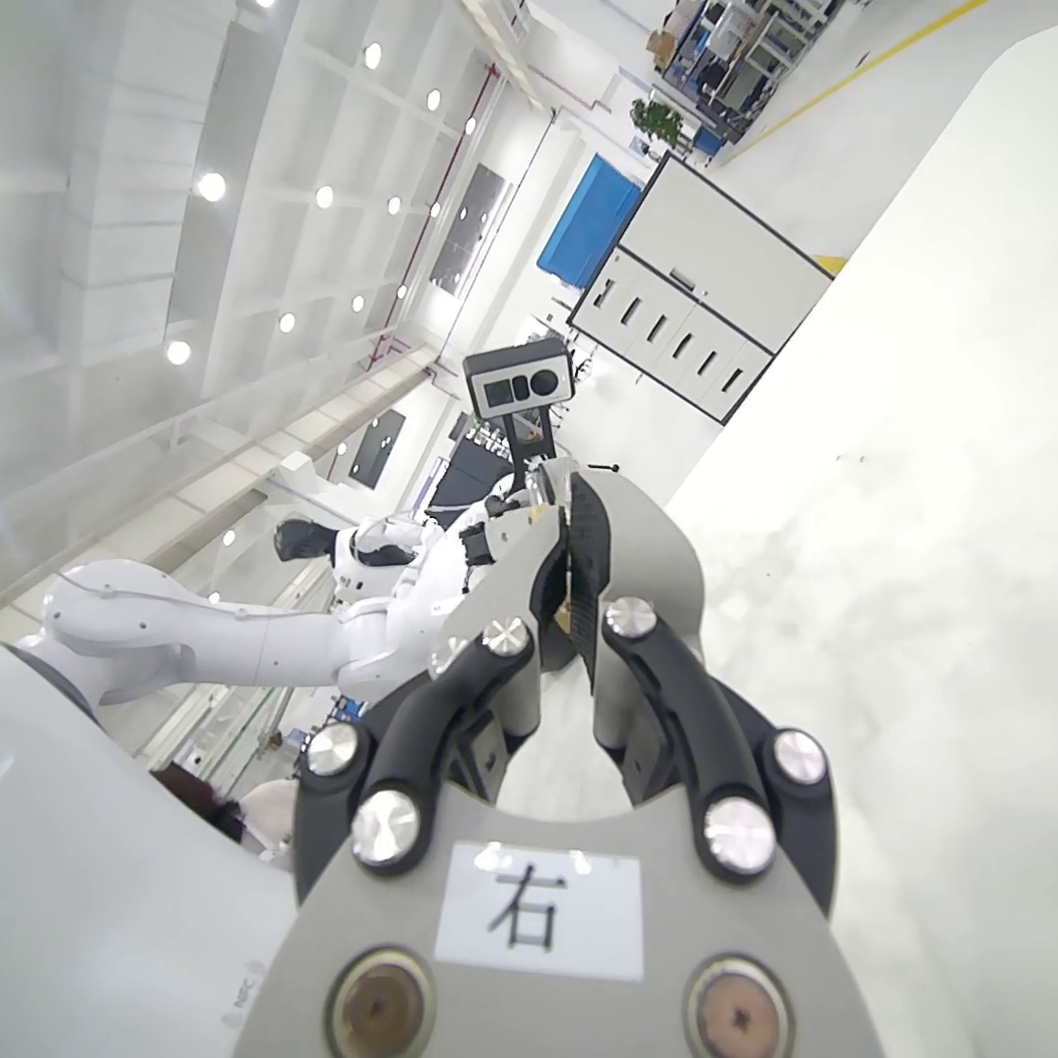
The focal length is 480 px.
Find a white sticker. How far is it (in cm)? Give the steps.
Location: (515, 909)
Opposite edges: (444, 900), (642, 920)
Span in pixels = √((642 − 444)² + (920 − 900)²) = 199 px
Physical span ≈ 2.2 cm
Depth = focal length × physical span ÷ span in pixels = 480 × 2.2 ÷ 199 = 5.3 cm
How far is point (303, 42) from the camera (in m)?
3.106
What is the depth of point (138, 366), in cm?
337.8
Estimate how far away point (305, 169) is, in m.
3.783
